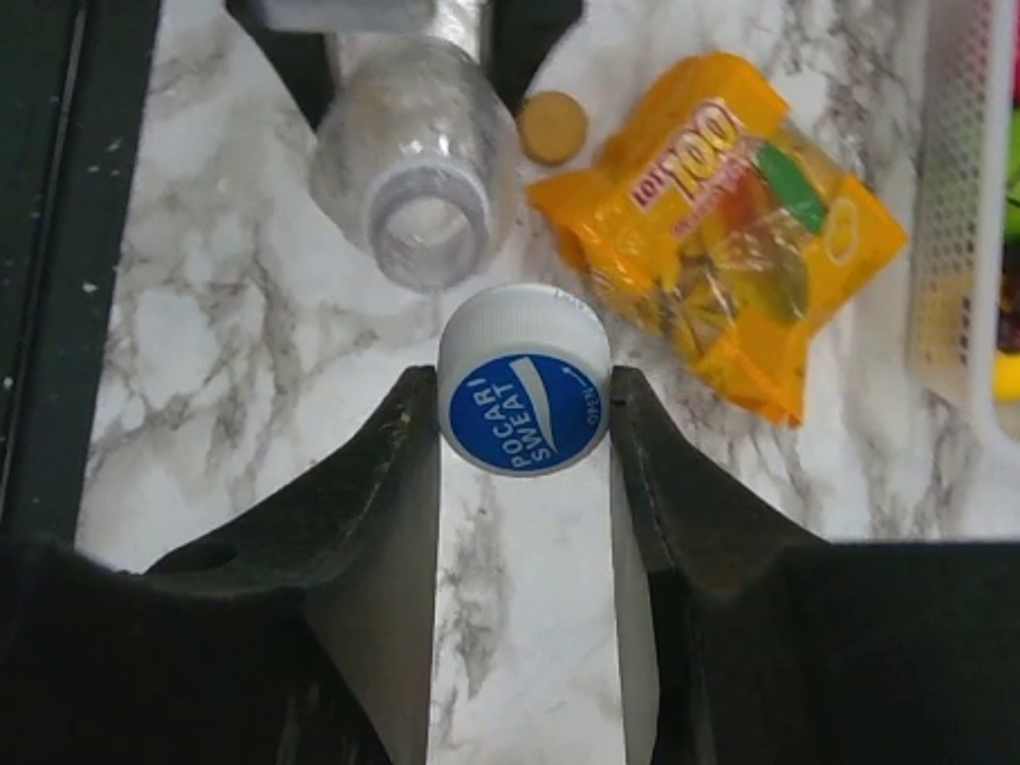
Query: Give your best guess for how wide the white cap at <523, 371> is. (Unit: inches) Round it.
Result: around 1 inch
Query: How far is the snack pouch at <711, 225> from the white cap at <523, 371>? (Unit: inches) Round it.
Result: around 13 inches
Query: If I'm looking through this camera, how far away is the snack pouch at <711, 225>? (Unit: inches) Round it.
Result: around 18 inches
